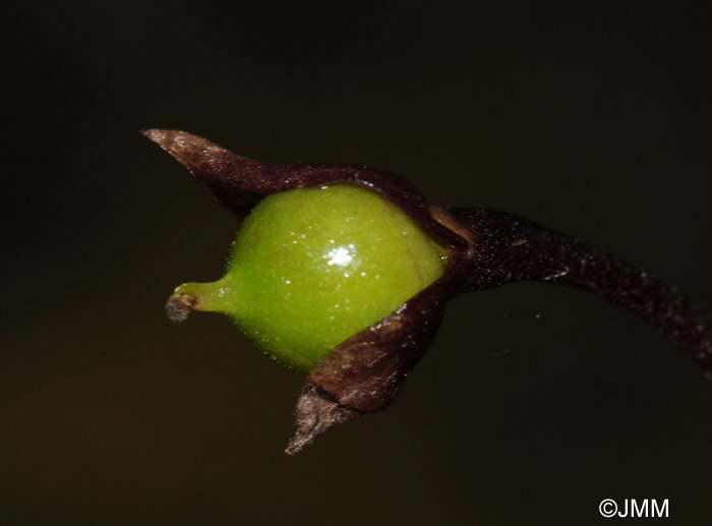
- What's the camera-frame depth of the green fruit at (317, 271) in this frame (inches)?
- about 1.4 in
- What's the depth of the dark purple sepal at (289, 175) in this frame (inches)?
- about 1.5 in
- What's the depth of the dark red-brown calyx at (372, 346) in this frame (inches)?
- about 1.4 in
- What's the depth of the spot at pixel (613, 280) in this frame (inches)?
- about 1.4 in
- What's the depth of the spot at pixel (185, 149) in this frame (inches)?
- about 1.5 in
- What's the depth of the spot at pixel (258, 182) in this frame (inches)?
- about 1.5 in
